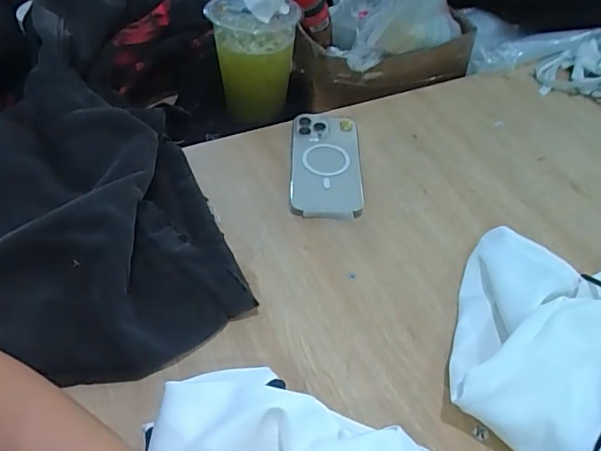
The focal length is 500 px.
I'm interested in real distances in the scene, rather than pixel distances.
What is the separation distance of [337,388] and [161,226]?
0.22m

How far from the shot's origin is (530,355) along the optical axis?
0.36m

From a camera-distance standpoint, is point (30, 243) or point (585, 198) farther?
point (585, 198)

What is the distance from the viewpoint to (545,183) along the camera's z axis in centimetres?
55.6

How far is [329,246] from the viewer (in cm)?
49.3

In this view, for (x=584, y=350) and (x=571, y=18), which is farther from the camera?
(x=571, y=18)

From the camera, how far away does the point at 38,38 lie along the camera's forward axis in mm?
529

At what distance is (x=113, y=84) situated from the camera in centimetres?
61.1

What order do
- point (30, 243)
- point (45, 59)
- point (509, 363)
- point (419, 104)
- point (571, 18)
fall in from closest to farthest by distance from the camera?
point (509, 363), point (30, 243), point (45, 59), point (419, 104), point (571, 18)

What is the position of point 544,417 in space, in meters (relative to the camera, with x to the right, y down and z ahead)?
(0.166, 0.131, 0.337)

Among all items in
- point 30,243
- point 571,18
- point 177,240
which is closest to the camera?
point 30,243

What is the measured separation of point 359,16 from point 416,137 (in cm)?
18.8

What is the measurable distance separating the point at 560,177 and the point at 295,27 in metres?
0.36

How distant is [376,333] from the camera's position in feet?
1.41

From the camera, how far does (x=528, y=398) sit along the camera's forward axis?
343 millimetres

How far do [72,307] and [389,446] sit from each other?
0.26 m

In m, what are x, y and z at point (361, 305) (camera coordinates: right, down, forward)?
(0.056, 0.073, 0.451)

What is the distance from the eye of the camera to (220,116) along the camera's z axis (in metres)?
0.68

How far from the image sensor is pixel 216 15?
2.016 ft

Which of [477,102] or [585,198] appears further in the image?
[477,102]

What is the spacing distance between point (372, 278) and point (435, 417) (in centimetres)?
13.6

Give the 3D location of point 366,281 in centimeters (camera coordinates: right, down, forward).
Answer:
(6.2, 5.3, 46.7)

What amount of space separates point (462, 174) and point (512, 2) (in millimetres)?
411
